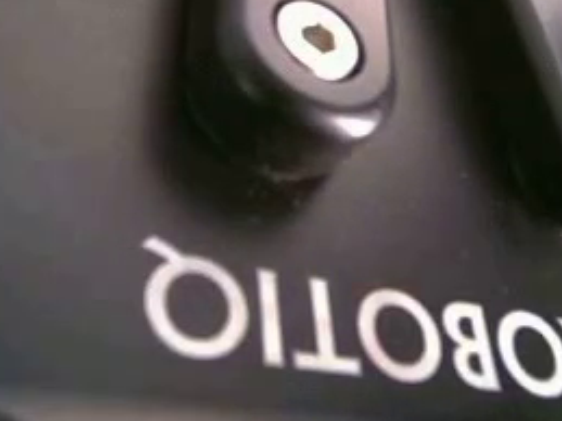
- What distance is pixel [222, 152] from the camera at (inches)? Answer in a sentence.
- Pixel [222, 152] is at a depth of 2.9 in.
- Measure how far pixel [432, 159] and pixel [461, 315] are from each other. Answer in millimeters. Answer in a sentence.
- The straight-line distance between pixel [432, 159] and pixel [461, 315] is 16 mm.
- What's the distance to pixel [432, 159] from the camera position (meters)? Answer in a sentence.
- The distance between the lens and pixel [432, 159] is 0.084 m.
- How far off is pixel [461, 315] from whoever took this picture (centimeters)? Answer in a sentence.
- The range from the camera to pixel [461, 315] is 7.5 cm.
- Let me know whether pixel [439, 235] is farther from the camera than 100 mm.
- nope
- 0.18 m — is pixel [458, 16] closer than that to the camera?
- yep
